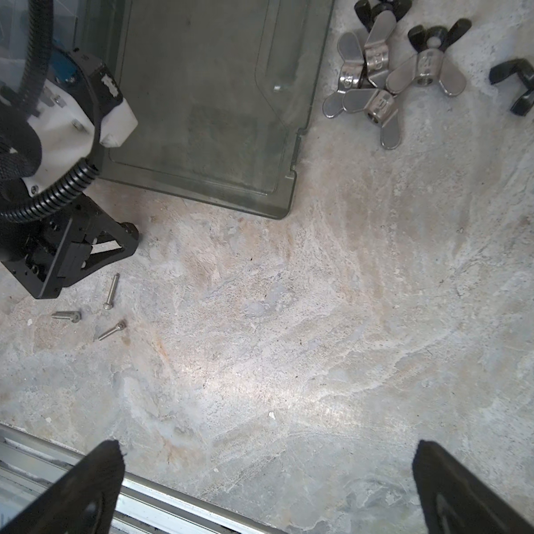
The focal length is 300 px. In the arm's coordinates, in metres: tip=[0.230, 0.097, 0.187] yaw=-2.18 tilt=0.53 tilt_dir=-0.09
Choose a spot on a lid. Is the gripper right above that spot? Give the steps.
Lid: at (216, 65)
Spot straight below the gripper: (320, 341)
Error right in the image ≈ -0.094 m
Error up in the image ≈ 0.237 m
Image right, in the arm's axes = (cos(yaw), sin(yaw)) = (cos(-2.18), sin(-2.18)) = (-0.572, -0.820)
Image up, in the arm's axes = (-sin(yaw), cos(yaw)) = (0.820, -0.572)
Move = error right × image right + error up × image up = -0.094 × (-0.572, -0.820) + 0.237 × (0.820, -0.572) = (0.248, -0.058) m
Goal = tip + move = (0.230, 0.097) + (0.248, -0.058) = (0.478, 0.039) m
Distance to move = √(0.248² + (-0.058)²) = 0.255 m
Lined up (within 0.02 m)? 0.255 ≥ 0.02, so no
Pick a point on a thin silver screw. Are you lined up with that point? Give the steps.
Thin silver screw: at (74, 316)
Spot straight below the gripper: (320, 341)
Error right in the image ≈ -0.270 m
Error up in the image ≈ 0.014 m
Image right, in the arm's axes = (cos(yaw), sin(yaw)) = (cos(-2.18), sin(-2.18)) = (-0.572, -0.820)
Image up, in the arm's axes = (-sin(yaw), cos(yaw)) = (0.820, -0.572)
Move = error right × image right + error up × image up = -0.270 × (-0.572, -0.820) + 0.014 × (0.820, -0.572) = (0.166, 0.213) m
Goal = tip + move = (0.230, 0.097) + (0.166, 0.213) = (0.396, 0.310) m
Distance to move = √(0.166² + 0.213²) = 0.270 m
Lined up (within 0.02 m)? 0.270 ≥ 0.02, so no
